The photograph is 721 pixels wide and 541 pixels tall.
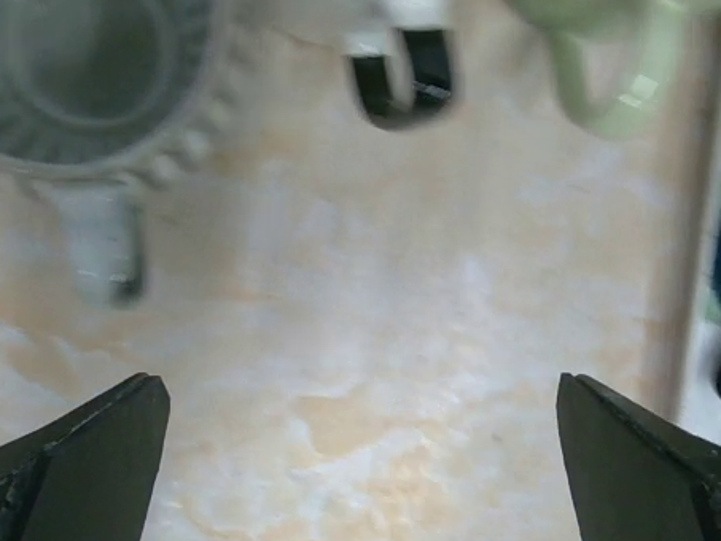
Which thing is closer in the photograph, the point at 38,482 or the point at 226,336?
the point at 38,482

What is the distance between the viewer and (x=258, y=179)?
0.254 metres

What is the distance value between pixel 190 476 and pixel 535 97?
20.1 centimetres

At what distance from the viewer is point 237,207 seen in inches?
9.99

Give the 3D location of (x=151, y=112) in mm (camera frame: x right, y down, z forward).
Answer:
(-72, -55, 240)

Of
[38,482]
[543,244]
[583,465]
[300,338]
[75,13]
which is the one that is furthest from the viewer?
[543,244]

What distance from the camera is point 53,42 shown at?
23.3cm

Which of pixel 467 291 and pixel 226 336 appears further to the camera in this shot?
pixel 467 291

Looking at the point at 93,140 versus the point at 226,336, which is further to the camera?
the point at 226,336

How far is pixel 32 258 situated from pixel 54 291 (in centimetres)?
1.4

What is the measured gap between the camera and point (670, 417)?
0.997ft

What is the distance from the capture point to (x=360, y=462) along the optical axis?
0.276 metres

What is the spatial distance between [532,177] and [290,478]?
15.5 cm

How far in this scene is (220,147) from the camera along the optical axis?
0.250 meters

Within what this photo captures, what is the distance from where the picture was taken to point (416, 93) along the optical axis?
177 mm

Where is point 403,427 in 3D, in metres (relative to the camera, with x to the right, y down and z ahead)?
(0.017, 0.064, 0.279)

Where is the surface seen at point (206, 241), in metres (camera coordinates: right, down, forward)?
(-0.056, -0.011, 0.252)

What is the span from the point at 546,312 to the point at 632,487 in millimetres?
185

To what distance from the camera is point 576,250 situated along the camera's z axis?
28.9cm

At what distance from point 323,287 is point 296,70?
0.263ft

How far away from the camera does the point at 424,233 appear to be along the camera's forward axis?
272 mm

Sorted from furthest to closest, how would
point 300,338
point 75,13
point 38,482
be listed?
point 300,338, point 75,13, point 38,482

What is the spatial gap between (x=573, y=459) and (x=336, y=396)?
14.4 cm
